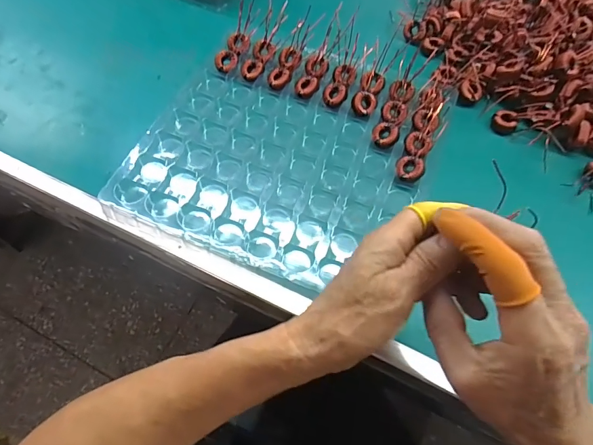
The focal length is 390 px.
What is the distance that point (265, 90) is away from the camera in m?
0.440

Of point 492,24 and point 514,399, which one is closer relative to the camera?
point 514,399

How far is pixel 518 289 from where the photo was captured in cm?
19.9

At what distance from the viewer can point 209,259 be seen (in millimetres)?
362

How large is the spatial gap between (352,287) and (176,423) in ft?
0.489

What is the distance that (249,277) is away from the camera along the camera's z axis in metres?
0.367

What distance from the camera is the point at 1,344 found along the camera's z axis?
94.8 centimetres

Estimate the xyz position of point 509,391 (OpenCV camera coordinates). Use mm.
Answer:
(109, 87, 209)

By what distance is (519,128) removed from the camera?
0.439 m

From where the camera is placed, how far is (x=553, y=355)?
0.196 m

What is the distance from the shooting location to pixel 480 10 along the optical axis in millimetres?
485

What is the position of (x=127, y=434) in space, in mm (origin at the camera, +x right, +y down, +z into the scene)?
(-111, 139, 247)

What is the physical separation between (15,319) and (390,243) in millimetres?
1117

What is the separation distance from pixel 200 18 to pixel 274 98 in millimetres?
191

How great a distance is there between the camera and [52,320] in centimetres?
99.3

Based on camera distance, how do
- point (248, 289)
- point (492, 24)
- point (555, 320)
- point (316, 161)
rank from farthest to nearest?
point (492, 24)
point (316, 161)
point (248, 289)
point (555, 320)

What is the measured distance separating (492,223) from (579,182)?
0.845 feet

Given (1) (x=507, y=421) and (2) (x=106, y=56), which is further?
(2) (x=106, y=56)

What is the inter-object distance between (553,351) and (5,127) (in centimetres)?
52.0

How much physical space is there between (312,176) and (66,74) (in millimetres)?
331

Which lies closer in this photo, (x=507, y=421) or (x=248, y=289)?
(x=507, y=421)

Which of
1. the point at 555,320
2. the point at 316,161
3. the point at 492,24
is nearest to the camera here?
the point at 555,320

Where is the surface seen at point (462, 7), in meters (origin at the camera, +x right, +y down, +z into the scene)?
(0.203, -0.265, 0.496)
